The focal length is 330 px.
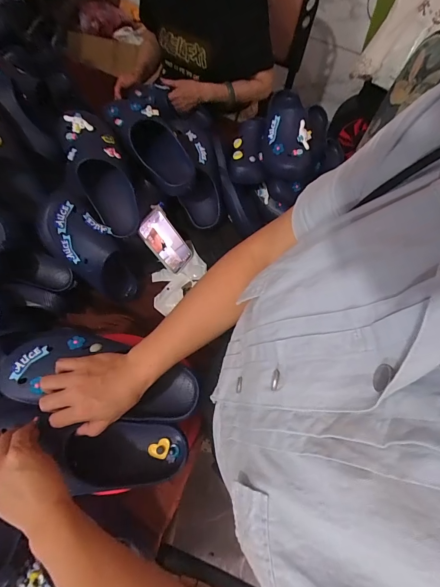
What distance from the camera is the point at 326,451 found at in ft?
0.602

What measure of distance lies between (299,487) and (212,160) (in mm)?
764

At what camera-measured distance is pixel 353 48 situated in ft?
5.175

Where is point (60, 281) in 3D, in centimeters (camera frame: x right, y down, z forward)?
(-36.4, -2.8, 74.7)

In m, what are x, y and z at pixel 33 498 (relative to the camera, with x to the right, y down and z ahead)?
(-0.204, 0.224, 0.359)

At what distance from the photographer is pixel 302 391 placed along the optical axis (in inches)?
8.48

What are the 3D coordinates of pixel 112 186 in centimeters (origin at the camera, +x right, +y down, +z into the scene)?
(-22.8, -22.8, 69.6)

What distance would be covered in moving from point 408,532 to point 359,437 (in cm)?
4.5

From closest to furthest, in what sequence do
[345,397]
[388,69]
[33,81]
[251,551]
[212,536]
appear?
[345,397] → [251,551] → [33,81] → [388,69] → [212,536]

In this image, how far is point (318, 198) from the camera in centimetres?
30.6

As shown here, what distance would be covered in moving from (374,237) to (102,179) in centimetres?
62.4

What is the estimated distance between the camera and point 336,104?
5.662 feet

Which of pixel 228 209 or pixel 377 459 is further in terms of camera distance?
pixel 228 209

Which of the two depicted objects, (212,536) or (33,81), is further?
(212,536)

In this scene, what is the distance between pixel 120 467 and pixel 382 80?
124.6cm

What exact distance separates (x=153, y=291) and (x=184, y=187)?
286 millimetres

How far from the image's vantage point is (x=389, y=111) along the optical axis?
75.9cm

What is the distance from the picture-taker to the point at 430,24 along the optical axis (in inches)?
35.44

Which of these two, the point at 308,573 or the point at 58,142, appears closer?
the point at 308,573

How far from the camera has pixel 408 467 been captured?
0.493ft

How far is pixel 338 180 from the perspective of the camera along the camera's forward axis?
0.935 ft

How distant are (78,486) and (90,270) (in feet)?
1.398

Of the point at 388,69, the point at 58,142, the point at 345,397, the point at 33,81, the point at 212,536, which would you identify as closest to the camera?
the point at 345,397
